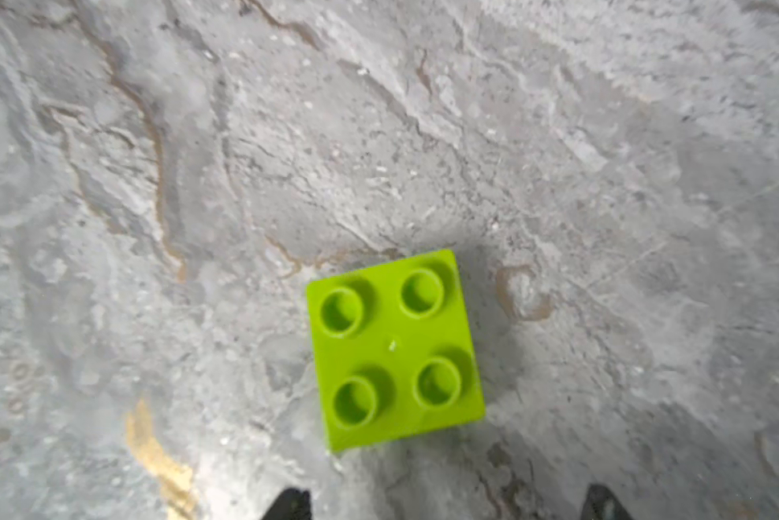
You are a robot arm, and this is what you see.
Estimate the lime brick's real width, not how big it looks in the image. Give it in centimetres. approximately 3.0 centimeters
